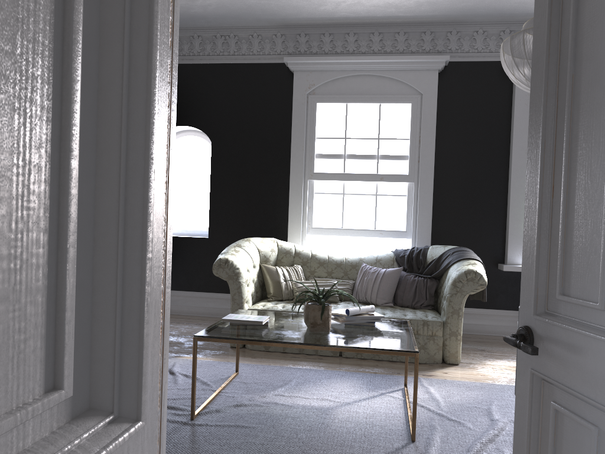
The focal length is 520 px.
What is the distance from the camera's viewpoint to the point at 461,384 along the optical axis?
4459 millimetres

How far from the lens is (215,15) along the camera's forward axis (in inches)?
261

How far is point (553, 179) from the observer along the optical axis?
1551mm

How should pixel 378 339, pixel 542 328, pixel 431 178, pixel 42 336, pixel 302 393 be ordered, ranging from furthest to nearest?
1. pixel 431 178
2. pixel 302 393
3. pixel 378 339
4. pixel 542 328
5. pixel 42 336

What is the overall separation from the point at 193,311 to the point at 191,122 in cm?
260

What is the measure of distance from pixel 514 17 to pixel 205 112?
409 centimetres

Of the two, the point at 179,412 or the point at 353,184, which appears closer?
the point at 179,412

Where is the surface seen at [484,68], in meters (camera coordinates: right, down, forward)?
(2.30, -2.14, 6.62)

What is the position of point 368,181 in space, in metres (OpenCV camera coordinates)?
(0.86, -0.73, 6.76)

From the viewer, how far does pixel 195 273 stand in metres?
7.25

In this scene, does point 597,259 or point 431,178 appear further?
point 431,178

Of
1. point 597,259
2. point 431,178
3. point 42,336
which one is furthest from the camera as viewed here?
point 431,178

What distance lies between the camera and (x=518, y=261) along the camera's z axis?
647 cm

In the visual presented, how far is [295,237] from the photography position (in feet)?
22.6

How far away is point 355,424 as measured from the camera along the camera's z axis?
11.4 ft

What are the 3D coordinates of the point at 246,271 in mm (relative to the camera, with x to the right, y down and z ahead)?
(-602, 358, 5589)

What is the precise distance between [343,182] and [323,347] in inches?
152

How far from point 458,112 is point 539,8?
17.3ft

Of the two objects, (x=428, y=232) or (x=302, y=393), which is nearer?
(x=302, y=393)

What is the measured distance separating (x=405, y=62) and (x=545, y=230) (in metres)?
5.48

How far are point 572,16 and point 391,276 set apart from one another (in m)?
4.46

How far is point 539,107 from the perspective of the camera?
161cm

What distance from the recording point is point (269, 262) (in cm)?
616
